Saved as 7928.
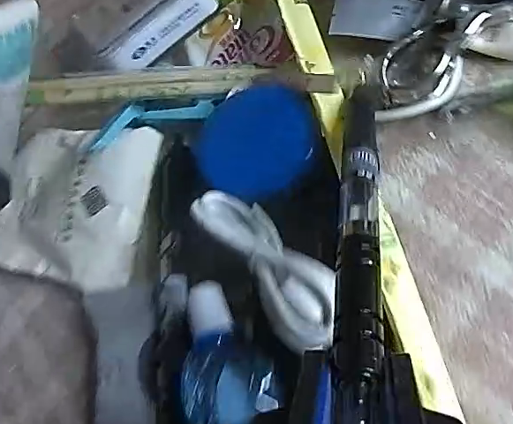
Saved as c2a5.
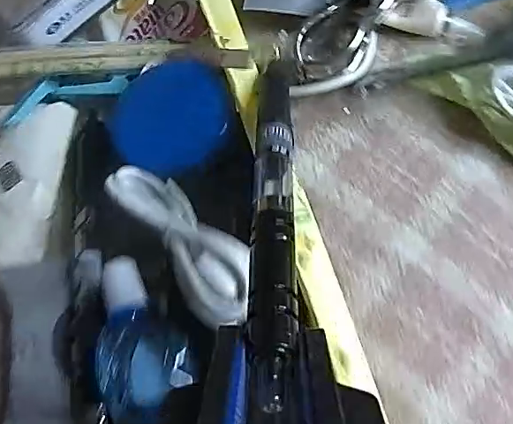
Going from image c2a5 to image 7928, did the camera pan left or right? left
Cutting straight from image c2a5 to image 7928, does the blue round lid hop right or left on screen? right
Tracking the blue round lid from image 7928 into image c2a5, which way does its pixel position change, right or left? left
